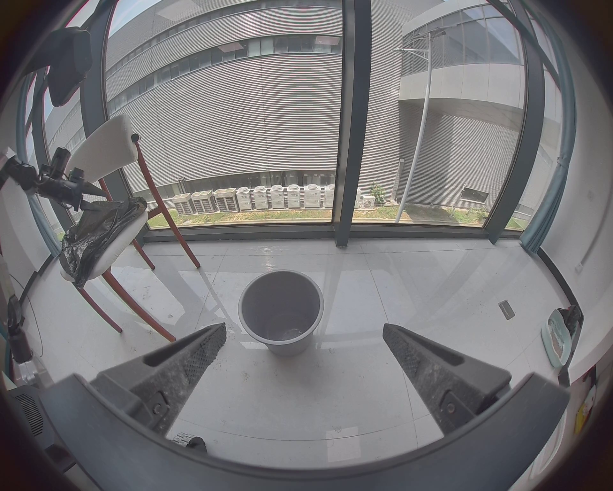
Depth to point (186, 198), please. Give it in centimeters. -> 87.8
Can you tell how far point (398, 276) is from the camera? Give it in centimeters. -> 75.4
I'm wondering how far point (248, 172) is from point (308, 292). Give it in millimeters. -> 690
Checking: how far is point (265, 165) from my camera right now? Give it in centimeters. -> 79.3
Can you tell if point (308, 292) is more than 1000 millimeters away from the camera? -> Nope.
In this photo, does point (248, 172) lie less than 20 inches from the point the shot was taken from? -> Nope.
